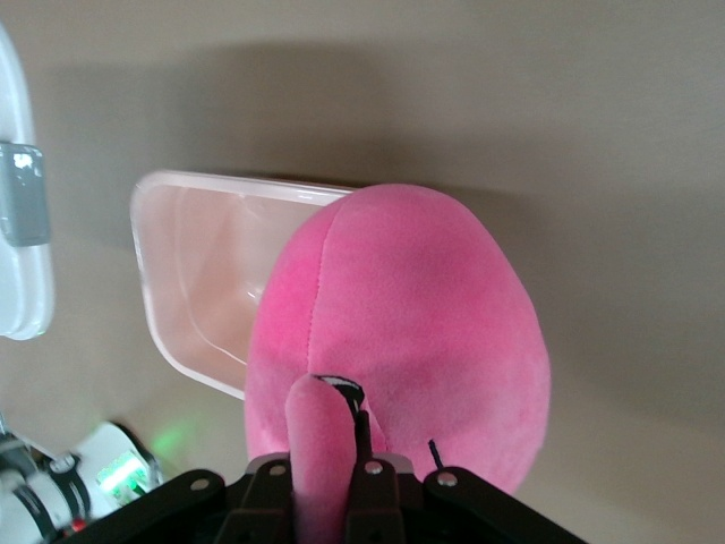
1. Looking at this photo, what's the depth of the toy located at (419, 319) (meters)? Round it. Just the number.
0.16
2. Checking: how far is the point at (78, 61) from my camera right now (meters)? Round it. Just the number.
0.62
3. Of the two, the point at (259, 44) and the point at (246, 347), which one is farther back?
point at (246, 347)
4. How far does the tub located at (193, 285) lie from the point of view of this shot (meters)? Round it. Just the number.
0.54
